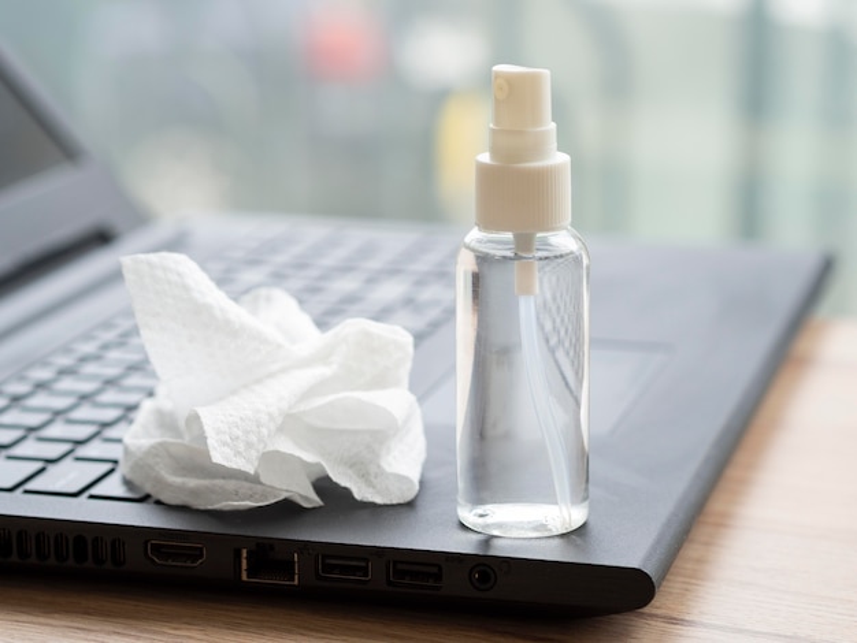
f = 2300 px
To grasp the crumpled white tissue, the gripper must open about 0.079 m.
Regardless of how they appear in the image, the bigger of the white spray nozzle @ (523, 168) and the ethernet port @ (267, 565) is the white spray nozzle.
The width across the white spray nozzle @ (523, 168) works out to 0.023 m.
The estimate for the length of the clear glass spray bottle @ (522, 329) is 0.119 m.
The camera's distance to the ethernet port @ (267, 565) comes out to 0.590 m.
Measured across, the clear glass spray bottle @ (522, 329) comes to 0.033 m.
Looking through the camera, the keyboard key @ (69, 478) is about 0.619 m away.
From the lens, the clear glass spray bottle @ (522, 329) is about 0.589 m away.
